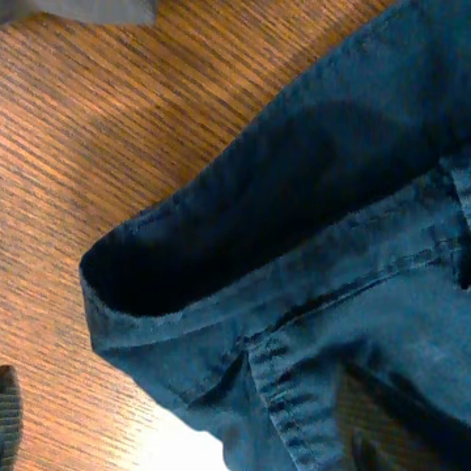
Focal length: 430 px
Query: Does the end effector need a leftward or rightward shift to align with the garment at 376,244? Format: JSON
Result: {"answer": "right"}
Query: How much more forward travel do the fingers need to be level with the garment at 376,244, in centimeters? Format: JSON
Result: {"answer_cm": 2.3}
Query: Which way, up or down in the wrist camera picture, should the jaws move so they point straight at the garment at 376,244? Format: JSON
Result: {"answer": "up"}
